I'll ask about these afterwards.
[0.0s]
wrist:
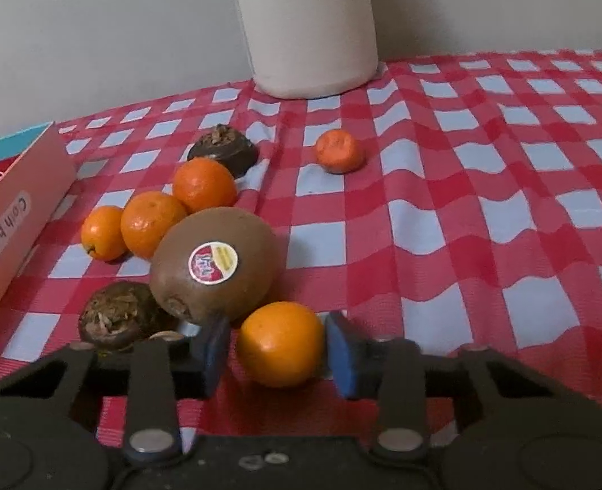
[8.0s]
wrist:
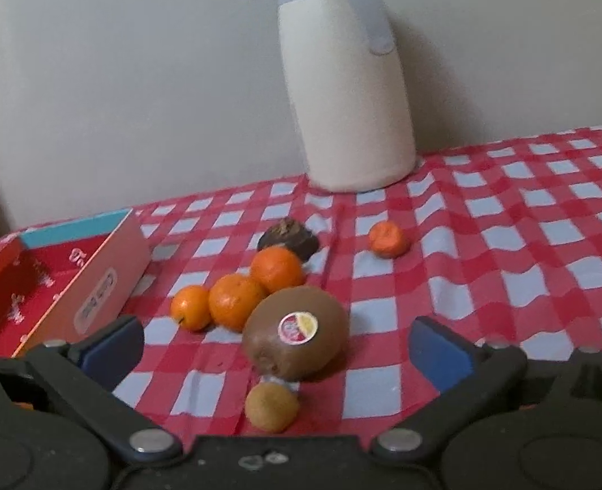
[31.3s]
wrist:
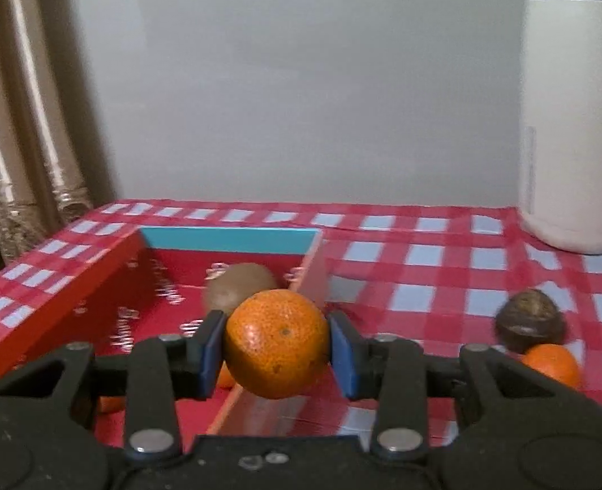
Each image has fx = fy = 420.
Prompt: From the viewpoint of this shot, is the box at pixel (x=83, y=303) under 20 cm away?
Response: Nope.

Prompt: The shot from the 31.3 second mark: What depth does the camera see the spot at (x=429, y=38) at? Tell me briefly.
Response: Roughly 38.2 cm.

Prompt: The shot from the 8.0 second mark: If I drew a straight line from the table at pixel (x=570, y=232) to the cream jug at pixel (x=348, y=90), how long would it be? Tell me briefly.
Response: Just about 23.5 cm.

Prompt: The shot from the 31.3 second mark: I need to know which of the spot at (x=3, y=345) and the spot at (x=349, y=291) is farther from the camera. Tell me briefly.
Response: The spot at (x=349, y=291) is more distant.

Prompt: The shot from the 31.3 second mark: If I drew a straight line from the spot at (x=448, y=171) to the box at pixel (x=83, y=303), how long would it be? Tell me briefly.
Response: Best guess: 38.2 cm.

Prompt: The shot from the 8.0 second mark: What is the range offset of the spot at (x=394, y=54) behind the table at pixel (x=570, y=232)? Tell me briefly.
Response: By about 11.3 cm.

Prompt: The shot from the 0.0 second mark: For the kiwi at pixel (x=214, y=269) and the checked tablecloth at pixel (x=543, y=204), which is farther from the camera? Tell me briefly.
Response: Looks like the checked tablecloth.

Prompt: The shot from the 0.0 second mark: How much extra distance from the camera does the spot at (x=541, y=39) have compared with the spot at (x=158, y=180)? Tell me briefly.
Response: Around 11.2 cm, I think.

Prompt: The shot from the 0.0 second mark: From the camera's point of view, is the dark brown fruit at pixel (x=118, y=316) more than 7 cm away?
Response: Yep.

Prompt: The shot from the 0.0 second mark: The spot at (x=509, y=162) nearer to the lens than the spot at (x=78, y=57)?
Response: Yep.

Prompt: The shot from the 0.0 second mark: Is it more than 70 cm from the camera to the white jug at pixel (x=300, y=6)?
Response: Nope.

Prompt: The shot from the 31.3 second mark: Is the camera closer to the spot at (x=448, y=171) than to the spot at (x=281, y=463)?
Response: Nope.

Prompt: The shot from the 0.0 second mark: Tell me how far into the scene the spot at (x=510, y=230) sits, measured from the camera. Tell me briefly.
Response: It's about 18.7 cm away.

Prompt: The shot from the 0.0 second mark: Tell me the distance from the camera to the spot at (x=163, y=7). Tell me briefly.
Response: Close to 41.9 cm.

